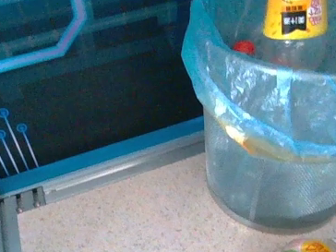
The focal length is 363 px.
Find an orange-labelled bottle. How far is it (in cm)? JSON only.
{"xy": [296, 3], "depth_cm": 33.4}
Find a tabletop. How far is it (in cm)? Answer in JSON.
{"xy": [119, 237], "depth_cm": 53.9}
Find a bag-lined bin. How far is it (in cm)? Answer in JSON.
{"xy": [285, 163], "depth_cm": 38.9}
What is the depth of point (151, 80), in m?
0.647
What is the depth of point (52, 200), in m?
0.623
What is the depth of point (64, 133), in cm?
65.5
